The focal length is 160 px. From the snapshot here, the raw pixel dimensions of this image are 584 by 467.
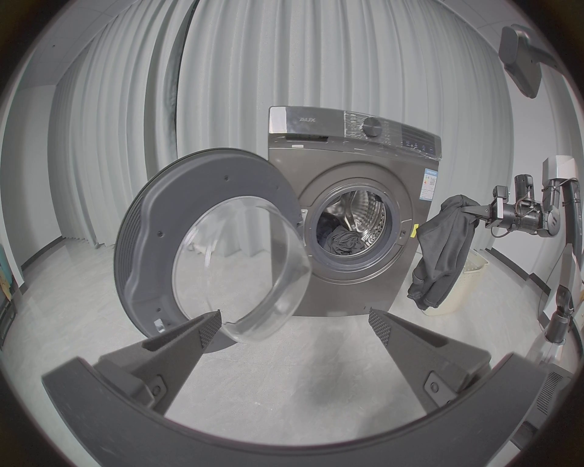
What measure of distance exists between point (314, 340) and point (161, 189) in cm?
73.2

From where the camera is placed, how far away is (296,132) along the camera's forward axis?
1.274 feet

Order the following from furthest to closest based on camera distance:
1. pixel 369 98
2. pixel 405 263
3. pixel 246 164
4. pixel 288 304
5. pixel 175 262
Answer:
pixel 369 98, pixel 405 263, pixel 288 304, pixel 246 164, pixel 175 262

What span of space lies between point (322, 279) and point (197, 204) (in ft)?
1.725

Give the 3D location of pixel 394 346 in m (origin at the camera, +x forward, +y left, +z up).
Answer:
(0.066, -0.057, -0.063)

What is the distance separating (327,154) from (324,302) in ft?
1.906

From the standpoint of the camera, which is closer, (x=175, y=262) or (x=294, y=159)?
(x=175, y=262)

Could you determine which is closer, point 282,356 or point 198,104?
point 282,356

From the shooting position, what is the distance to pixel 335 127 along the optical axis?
382 millimetres

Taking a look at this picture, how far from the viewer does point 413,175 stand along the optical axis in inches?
16.80

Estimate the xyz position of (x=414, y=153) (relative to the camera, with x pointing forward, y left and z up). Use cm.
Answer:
(39.1, -39.1, 25.4)

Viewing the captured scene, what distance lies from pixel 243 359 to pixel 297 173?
70.9 centimetres

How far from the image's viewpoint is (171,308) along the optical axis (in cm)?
19.7

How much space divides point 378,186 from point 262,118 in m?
0.807

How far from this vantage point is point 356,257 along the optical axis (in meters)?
0.627

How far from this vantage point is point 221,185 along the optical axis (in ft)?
0.757

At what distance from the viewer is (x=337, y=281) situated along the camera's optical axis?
609 millimetres

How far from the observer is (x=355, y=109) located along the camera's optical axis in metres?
0.814

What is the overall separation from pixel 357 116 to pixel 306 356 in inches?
33.81

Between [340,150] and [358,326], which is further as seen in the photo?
[358,326]

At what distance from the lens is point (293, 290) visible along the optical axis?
0.379m

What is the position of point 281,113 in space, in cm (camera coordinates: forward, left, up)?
(37.7, 2.8, 33.5)

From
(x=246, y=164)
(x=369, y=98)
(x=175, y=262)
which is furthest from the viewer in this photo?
(x=369, y=98)
